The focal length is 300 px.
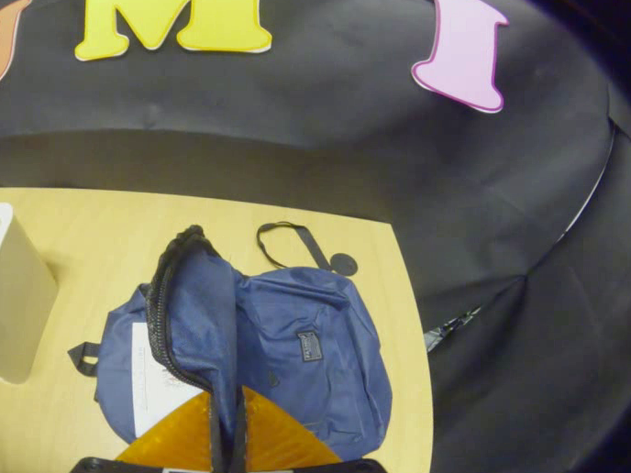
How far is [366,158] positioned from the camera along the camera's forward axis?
1.803ft

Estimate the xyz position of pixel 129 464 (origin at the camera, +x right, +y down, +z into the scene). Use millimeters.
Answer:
(-47, 72, 48)

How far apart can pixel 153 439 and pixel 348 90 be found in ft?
1.706

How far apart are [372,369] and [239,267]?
0.297 m

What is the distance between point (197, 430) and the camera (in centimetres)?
8.2

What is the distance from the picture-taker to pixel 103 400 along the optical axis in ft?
0.820

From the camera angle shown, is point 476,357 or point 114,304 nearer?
point 114,304

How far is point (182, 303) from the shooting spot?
135 millimetres

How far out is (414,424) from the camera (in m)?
0.378

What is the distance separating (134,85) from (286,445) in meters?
0.584

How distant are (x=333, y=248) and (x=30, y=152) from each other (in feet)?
2.484

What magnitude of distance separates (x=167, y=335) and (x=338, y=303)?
35.3 centimetres

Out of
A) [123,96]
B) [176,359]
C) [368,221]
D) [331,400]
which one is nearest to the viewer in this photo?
[176,359]

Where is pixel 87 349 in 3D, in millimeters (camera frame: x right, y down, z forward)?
(-316, 175, 307)

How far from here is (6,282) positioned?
0.720ft

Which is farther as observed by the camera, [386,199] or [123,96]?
[386,199]

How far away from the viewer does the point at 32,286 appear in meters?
0.284

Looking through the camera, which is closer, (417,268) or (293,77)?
(293,77)

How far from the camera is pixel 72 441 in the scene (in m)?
0.200

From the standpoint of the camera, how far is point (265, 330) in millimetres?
389

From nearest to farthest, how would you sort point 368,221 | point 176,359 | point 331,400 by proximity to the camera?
point 176,359 → point 331,400 → point 368,221

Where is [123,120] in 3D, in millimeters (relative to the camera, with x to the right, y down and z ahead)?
(-331, -270, 450)

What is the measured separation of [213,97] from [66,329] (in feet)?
1.616
